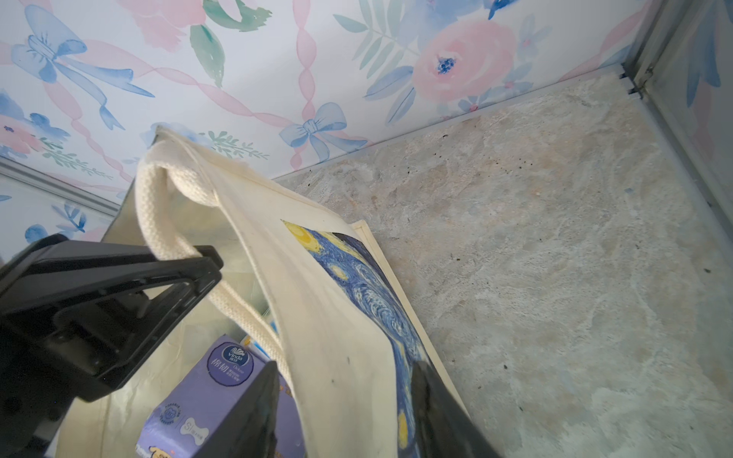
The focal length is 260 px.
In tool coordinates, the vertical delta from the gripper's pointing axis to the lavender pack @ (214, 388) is 132 mm down.
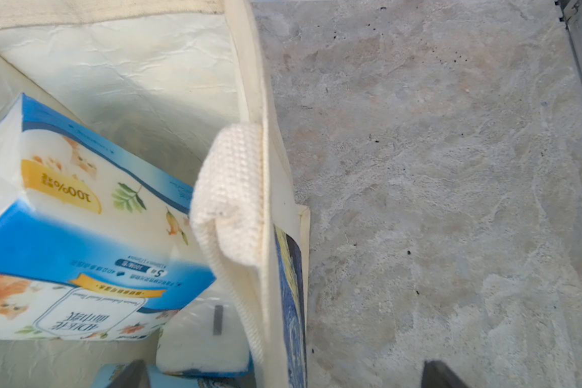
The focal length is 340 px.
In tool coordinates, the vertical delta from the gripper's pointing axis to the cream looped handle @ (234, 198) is 40 mm up.
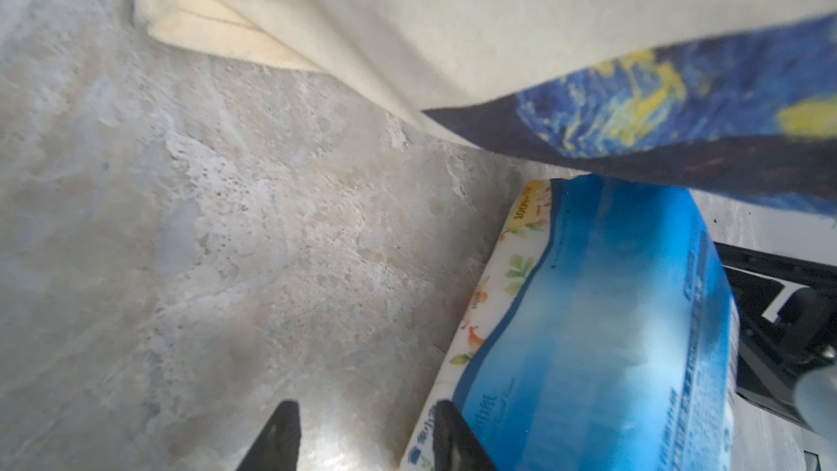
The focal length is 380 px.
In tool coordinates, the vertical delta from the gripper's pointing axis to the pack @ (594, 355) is 3 mm up.
